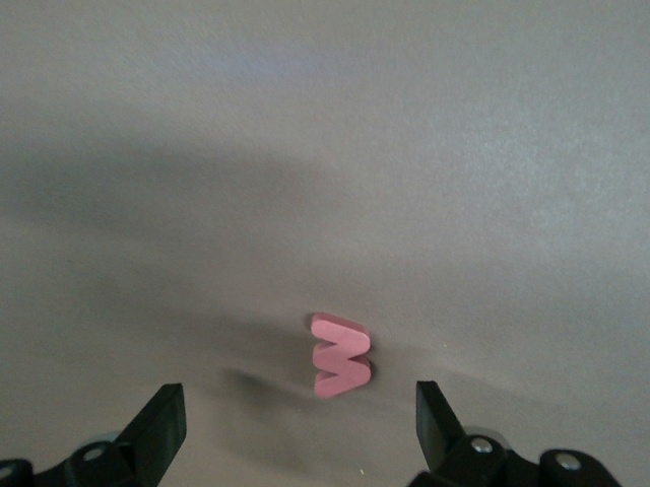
> Can you measure pixel (388,45) to pixel (556,380)? I need it in m.
Roughly 0.159 metres.
> How far back from the lens is pixel (380,277)? I need it in m.
Approximately 0.166 metres.
> How far away does pixel (547,176) sit from the point where this was shot? I need it in m.
0.156 metres, roughly.
> What distance separates pixel (326,346) from the camera? I need it in m.
It's roughly 0.167 metres from the lens.
> Pixel (388,45) is how far from the camera? I need it in m.
Maybe 0.149 metres.
